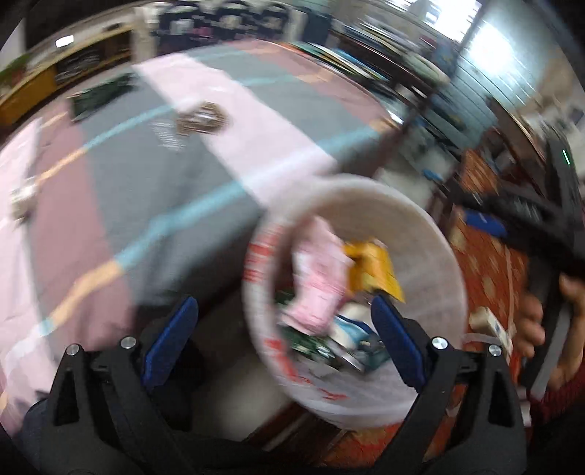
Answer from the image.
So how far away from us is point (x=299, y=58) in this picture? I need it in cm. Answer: Roughly 47.8 cm.
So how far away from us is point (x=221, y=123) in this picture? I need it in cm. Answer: Roughly 27.5 cm.
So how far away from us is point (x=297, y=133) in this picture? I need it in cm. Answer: Roughly 29.9 cm.
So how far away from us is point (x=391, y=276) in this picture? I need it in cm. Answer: Roughly 27.3 cm.
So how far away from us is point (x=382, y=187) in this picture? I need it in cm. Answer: Roughly 27.7 cm.
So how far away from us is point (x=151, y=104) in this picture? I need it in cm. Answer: Roughly 27.5 cm.
